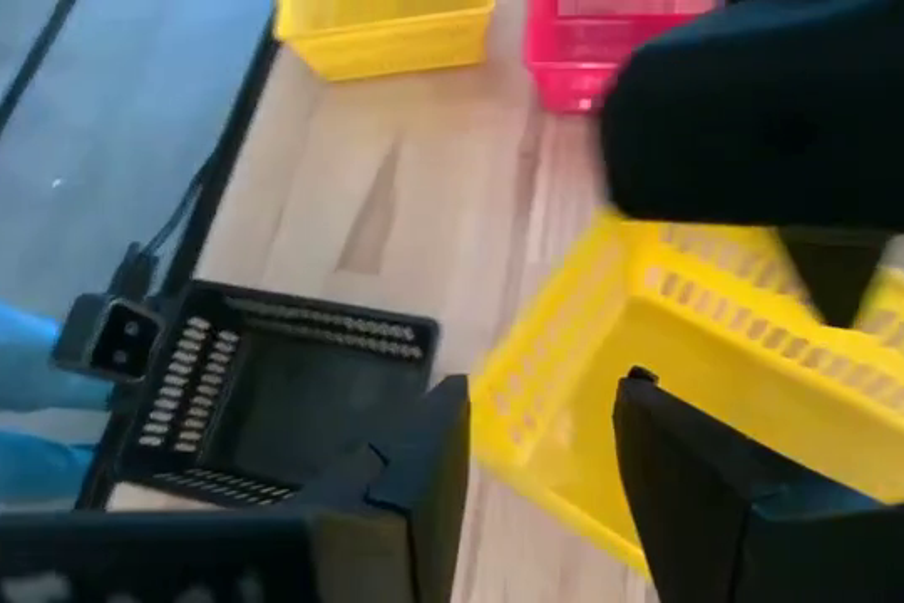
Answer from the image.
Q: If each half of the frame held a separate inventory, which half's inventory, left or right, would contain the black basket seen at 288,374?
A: left
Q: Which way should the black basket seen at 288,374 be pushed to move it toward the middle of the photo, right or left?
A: right
